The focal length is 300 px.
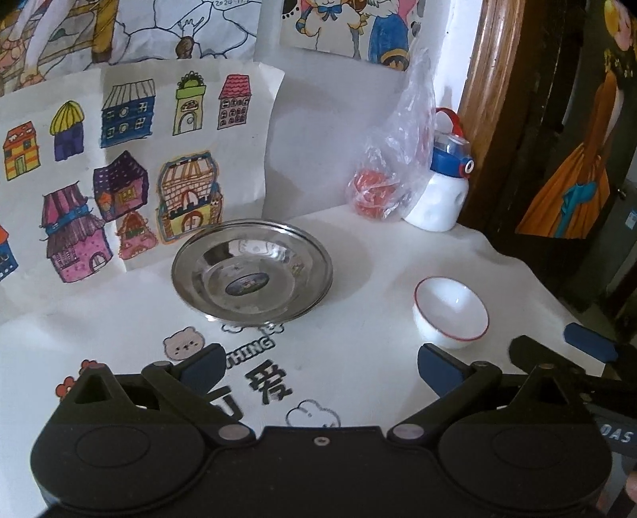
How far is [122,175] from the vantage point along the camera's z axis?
9.24 inches

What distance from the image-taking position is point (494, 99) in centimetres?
37.3

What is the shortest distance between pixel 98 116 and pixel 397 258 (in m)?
0.385

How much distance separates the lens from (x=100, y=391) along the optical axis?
0.071 m

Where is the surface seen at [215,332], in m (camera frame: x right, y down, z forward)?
(-0.098, 0.054, 0.259)

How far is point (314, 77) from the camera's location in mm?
310

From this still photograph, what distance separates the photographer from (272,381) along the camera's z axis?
0.233 m

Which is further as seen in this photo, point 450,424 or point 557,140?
point 557,140

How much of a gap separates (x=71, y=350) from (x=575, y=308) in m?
2.108

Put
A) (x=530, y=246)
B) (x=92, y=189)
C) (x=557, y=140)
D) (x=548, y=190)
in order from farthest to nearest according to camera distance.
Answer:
(x=530, y=246), (x=548, y=190), (x=557, y=140), (x=92, y=189)

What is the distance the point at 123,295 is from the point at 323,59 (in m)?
0.361

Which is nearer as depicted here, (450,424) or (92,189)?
(450,424)

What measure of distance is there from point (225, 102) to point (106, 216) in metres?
0.172

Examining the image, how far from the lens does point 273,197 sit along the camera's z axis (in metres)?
0.389

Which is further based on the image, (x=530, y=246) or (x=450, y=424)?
(x=530, y=246)

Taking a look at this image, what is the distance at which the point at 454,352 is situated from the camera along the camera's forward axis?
279 mm

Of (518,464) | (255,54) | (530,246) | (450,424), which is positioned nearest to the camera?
(518,464)

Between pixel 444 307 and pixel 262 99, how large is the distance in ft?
1.022

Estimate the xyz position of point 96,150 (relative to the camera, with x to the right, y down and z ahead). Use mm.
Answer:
(-209, -115, 200)

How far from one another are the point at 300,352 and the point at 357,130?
333mm

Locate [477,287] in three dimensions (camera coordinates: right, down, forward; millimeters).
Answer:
(213, 18, 366)

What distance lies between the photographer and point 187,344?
0.243 metres

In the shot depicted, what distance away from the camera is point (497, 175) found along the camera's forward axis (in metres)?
0.534
